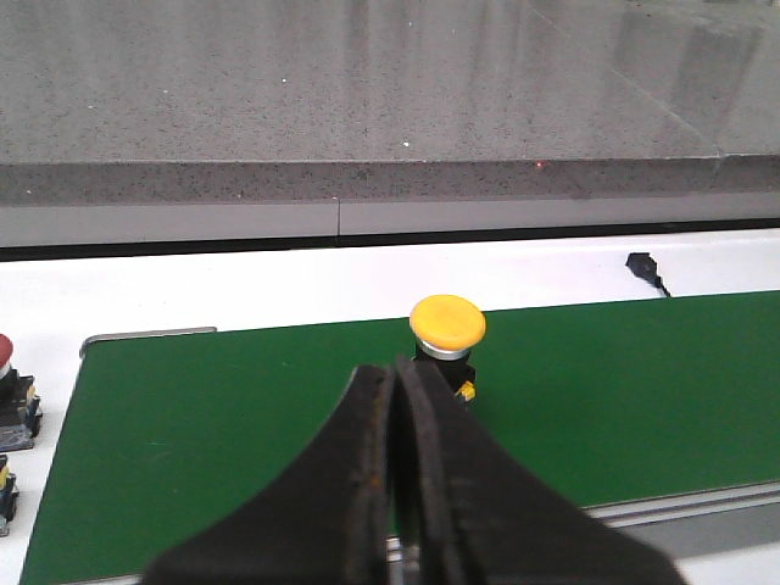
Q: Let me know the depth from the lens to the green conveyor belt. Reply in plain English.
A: 37.0 cm from the camera.
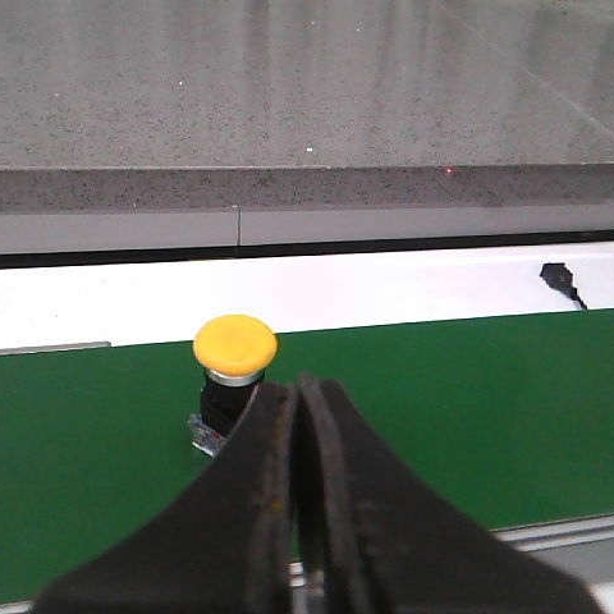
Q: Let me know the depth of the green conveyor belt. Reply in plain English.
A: 36.9 cm from the camera.
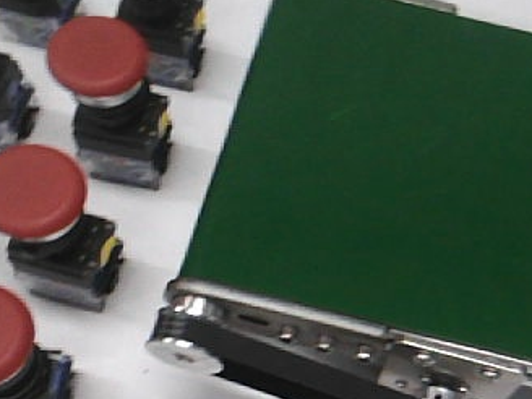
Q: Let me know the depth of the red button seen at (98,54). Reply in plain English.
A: 31.3 cm from the camera.
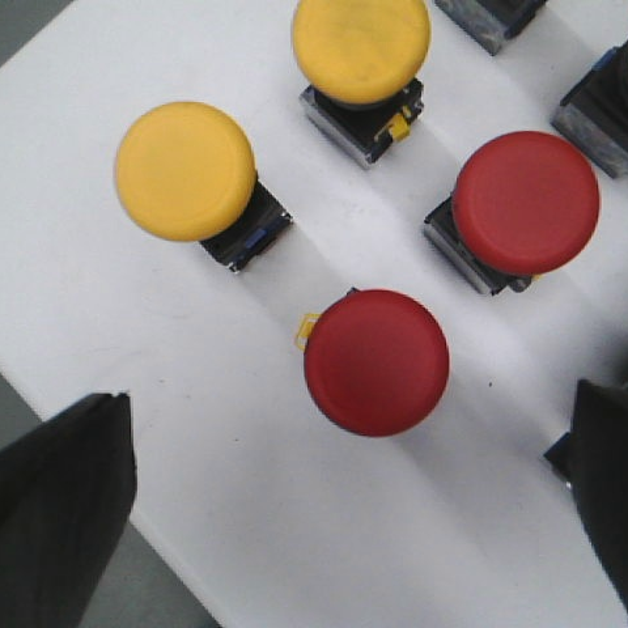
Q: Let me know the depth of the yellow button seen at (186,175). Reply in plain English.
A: 17.1 cm from the camera.
